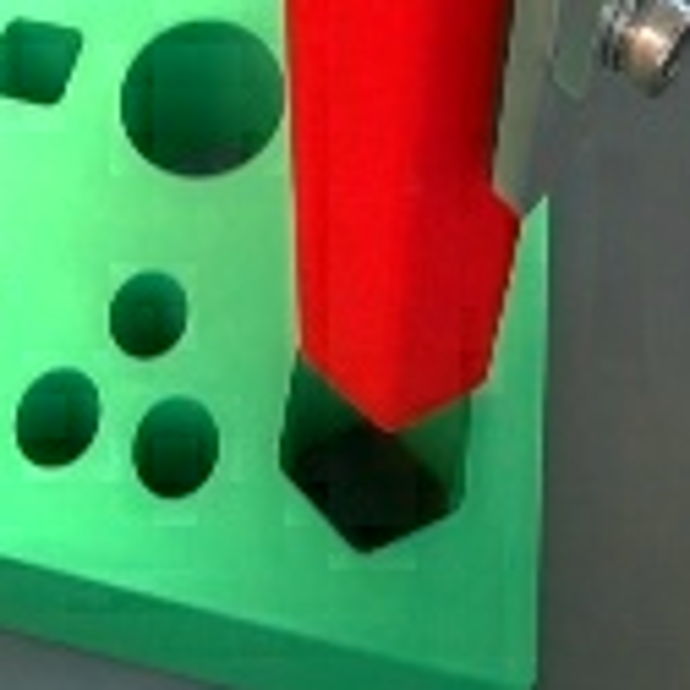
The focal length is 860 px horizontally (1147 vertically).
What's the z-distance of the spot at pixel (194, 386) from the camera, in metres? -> Seen from the camera, the spot at pixel (194, 386) lies at a depth of 0.230 m.
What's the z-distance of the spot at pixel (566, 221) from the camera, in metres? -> Seen from the camera, the spot at pixel (566, 221) lies at a depth of 0.321 m.
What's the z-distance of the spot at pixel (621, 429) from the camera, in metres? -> Seen from the camera, the spot at pixel (621, 429) lies at a depth of 0.287 m.
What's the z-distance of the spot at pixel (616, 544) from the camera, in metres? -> Seen from the camera, the spot at pixel (616, 544) lies at a depth of 0.271 m.
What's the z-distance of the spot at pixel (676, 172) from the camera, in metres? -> Seen from the camera, the spot at pixel (676, 172) lies at a depth of 0.333 m.
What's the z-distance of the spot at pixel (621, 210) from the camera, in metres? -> Seen from the camera, the spot at pixel (621, 210) lies at a depth of 0.324 m.
